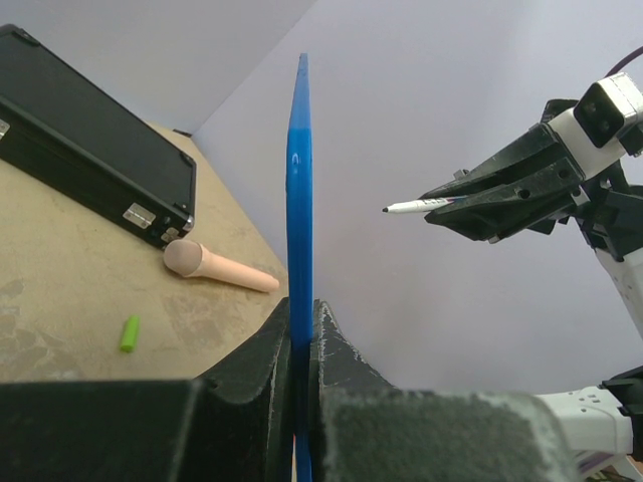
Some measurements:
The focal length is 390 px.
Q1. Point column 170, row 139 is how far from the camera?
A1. 0.834 metres

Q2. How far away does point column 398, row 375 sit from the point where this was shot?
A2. 0.805 metres

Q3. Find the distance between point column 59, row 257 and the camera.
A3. 0.390 metres

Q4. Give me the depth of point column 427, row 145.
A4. 0.792 metres

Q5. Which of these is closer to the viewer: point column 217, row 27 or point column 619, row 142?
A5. point column 619, row 142

